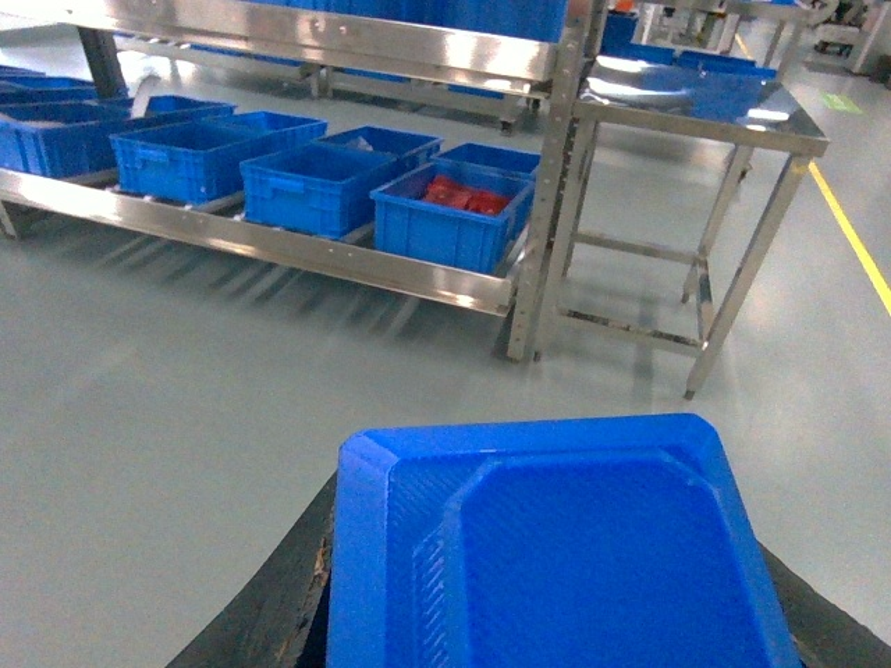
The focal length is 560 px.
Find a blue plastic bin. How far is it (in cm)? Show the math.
Location: (589, 543)
Endpoints: (334, 541), (755, 541)
Size in the image = 755 - 334 = 421 px
Actual size ~ 4.9 cm
Distance from the camera = focal length * actual size / size in the image = 560 * 4.9 / 421 = 6.5 cm
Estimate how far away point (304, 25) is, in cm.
117.2
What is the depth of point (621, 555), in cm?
6.2
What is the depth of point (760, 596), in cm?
6.1
